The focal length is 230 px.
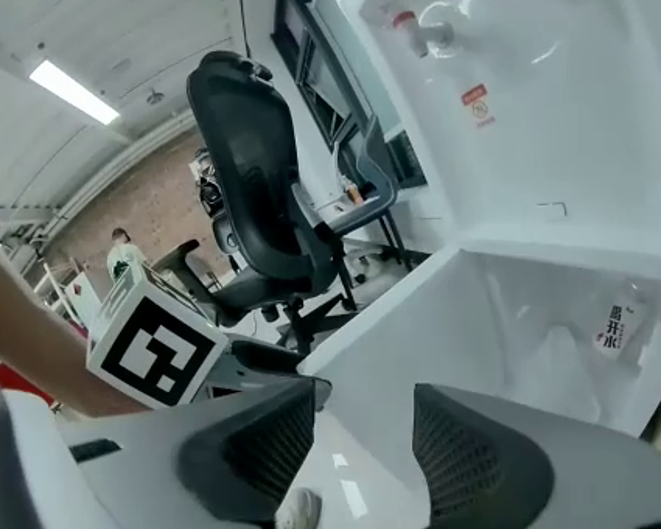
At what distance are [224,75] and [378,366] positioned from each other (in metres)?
0.772

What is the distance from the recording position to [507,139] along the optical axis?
0.182 meters

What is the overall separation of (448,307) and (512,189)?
0.181 m

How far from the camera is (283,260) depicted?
662mm

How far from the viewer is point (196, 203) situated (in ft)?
10.621

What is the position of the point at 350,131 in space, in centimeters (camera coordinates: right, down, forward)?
(15.4, -118.9, 195.1)

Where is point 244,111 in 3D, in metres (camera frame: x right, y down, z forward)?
(-0.265, -0.453, 0.630)

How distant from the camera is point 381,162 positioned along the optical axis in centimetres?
94.6

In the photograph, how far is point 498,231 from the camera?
237 millimetres

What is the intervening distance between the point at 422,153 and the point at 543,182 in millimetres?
154

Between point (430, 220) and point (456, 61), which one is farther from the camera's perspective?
point (430, 220)

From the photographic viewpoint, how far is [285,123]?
83.4 cm

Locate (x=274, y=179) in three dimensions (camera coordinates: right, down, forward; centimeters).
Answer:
(-18.5, -27.4, 74.7)

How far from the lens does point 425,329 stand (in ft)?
0.964

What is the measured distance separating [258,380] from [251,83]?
80.1 centimetres

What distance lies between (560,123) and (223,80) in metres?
0.734

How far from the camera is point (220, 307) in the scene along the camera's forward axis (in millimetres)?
685

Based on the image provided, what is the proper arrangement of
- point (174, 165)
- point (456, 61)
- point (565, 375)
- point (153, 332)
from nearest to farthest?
1. point (153, 332)
2. point (456, 61)
3. point (565, 375)
4. point (174, 165)

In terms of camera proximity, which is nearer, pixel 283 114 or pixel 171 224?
pixel 283 114

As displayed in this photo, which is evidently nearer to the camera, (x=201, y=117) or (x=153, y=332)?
(x=153, y=332)

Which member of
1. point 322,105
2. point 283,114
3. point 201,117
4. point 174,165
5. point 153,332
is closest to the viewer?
point 153,332

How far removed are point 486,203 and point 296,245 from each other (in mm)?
567

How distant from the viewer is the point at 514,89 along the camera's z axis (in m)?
0.148
